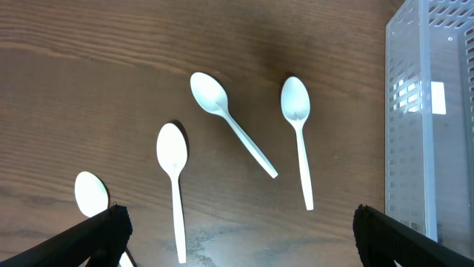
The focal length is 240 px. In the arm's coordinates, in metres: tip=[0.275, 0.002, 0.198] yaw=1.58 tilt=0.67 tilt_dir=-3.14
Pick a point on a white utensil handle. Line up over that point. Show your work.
White utensil handle: pixel (249, 144)
Going straight down, the gripper lands at: (236, 196)
Offset right in the image ≈ 0.016 m
Offset up in the image ≈ 0.065 m
Image right, in the arm's axes = (cos(yaw), sin(yaw)) = (cos(1.58), sin(1.58)) = (-0.009, 1.000)
Image up, in the arm's axes = (-sin(yaw), cos(yaw)) = (-1.000, -0.009)
Move = offset right × image right + offset up × image up = 0.016 × (-0.009, 1.000) + 0.065 × (-1.000, -0.009) = (-0.065, 0.015) m
Goal = tip + move = (0.275, 0.002) + (-0.065, 0.015) = (0.210, 0.017) m
Distance to move = √((-0.065)² + 0.015²) = 0.067 m
Lined up before the move (within 0.02 m)? 0.067 ≥ 0.02, so no
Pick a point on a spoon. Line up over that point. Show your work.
Spoon: pixel (295, 97)
Going straight down, the gripper lands at: (236, 196)
Offset right in the image ≈ 0.074 m
Offset up in the image ≈ 0.124 m
Image right, in the arm's axes = (cos(yaw), sin(yaw)) = (cos(1.58), sin(1.58)) = (-0.009, 1.000)
Image up, in the arm's axes = (-sin(yaw), cos(yaw)) = (-1.000, -0.009)
Move = offset right × image right + offset up × image up = 0.074 × (-0.009, 1.000) + 0.124 × (-1.000, -0.009) = (-0.125, 0.073) m
Goal = tip + move = (0.275, 0.002) + (-0.125, 0.073) = (0.150, 0.075) m
Distance to move = √((-0.125)² + 0.073²) = 0.145 m
Lined up before the move (within 0.02 m)? 0.145 ≥ 0.02, so no
